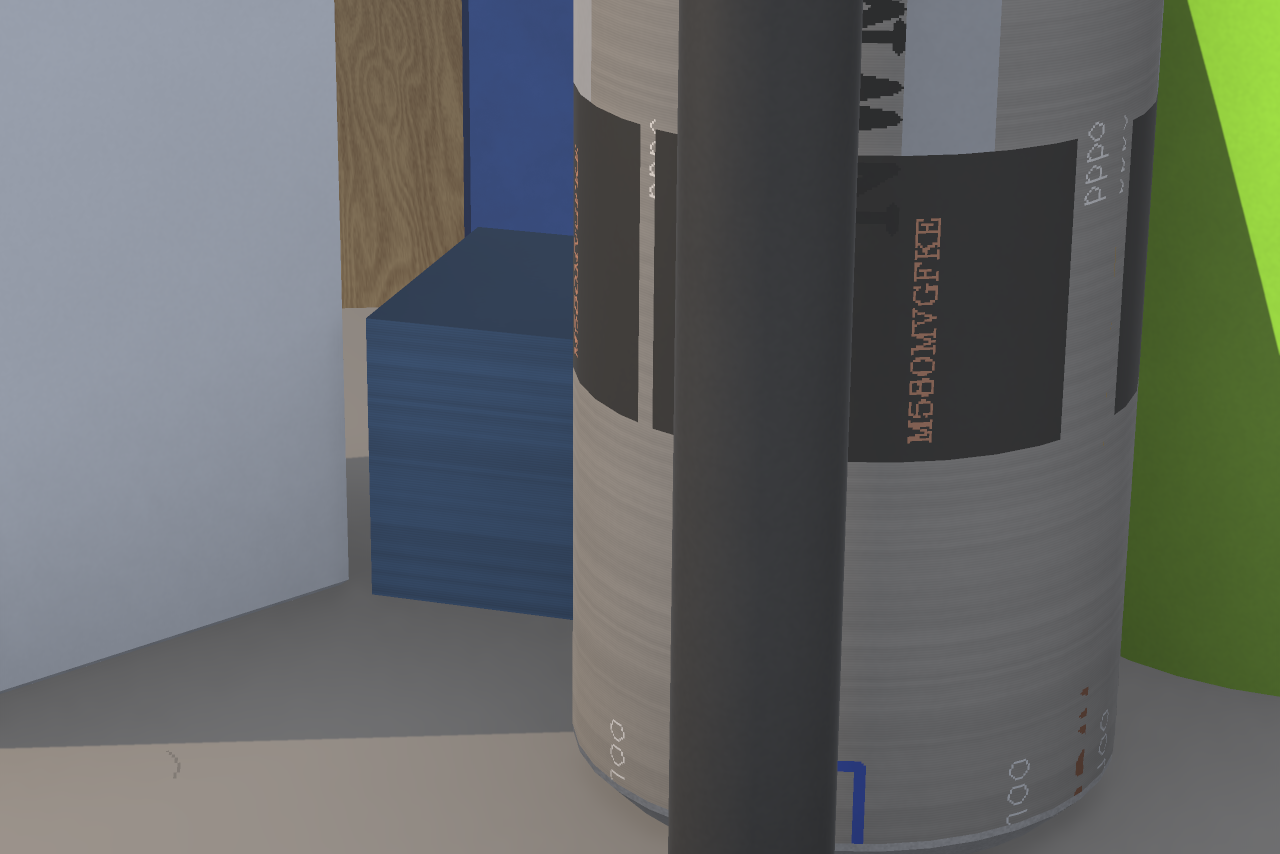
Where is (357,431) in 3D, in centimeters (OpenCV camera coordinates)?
(-4.4, 0.1, 49.3)

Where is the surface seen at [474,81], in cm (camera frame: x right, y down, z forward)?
(-15.8, -33.1, 300.5)

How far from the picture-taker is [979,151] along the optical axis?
327 millimetres

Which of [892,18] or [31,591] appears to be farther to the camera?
[31,591]

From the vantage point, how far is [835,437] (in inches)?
12.21

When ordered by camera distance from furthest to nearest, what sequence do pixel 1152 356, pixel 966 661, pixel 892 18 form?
pixel 1152 356, pixel 966 661, pixel 892 18

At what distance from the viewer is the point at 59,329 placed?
39.1 centimetres

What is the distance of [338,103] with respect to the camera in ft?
12.62

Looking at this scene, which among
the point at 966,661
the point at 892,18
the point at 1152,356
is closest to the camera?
the point at 892,18

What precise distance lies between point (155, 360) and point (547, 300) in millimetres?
56

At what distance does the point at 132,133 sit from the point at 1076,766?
139 millimetres

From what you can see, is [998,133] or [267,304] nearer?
[998,133]

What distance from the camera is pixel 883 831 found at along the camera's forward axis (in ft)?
1.16

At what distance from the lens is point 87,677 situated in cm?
40.6

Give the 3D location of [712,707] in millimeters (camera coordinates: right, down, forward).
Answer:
(7, 28, 318)

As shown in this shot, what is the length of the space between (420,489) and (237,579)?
0.090 ft

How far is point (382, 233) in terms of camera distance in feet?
10.91

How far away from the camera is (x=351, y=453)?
1.587ft

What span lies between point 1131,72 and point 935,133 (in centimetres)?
2.7

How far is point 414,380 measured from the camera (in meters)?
0.42

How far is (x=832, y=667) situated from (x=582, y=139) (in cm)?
7.0

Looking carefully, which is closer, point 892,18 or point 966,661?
point 892,18

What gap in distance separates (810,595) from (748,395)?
23mm
